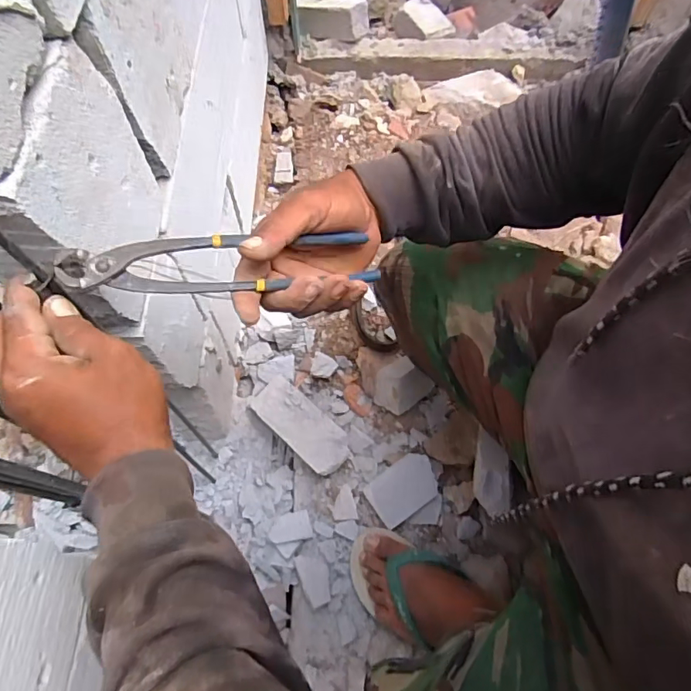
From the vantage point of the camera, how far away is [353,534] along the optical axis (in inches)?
29.31

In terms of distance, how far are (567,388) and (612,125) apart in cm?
20.7

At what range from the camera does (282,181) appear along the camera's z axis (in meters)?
1.194

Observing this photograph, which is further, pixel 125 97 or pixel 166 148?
pixel 166 148

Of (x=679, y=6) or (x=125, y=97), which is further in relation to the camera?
(x=679, y=6)

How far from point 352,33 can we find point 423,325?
1.073m

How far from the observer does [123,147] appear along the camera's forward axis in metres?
0.439

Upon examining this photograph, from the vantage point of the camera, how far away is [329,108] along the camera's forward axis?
4.067 ft

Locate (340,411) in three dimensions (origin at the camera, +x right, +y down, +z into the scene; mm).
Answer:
(-9, 112, 839)

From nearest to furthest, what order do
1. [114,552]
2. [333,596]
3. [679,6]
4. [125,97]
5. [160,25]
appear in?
1. [114,552]
2. [125,97]
3. [160,25]
4. [333,596]
5. [679,6]

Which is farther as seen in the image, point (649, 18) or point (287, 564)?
point (649, 18)

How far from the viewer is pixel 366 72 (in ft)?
4.232

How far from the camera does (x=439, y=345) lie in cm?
58.2

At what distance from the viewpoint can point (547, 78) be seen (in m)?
1.328

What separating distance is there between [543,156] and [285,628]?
0.710 m

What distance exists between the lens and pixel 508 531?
0.749m

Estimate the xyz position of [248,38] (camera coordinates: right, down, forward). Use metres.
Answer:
(-0.197, -0.623, 1.001)

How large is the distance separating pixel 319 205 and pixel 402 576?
0.515 m

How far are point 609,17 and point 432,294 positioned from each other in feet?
3.173

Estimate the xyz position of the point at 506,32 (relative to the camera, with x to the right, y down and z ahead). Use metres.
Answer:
(0.445, -0.864, 1.364)

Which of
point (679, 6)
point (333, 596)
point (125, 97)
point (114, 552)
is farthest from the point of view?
point (679, 6)

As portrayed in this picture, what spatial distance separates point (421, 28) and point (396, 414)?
1.210m

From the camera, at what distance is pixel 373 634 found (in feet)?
2.236
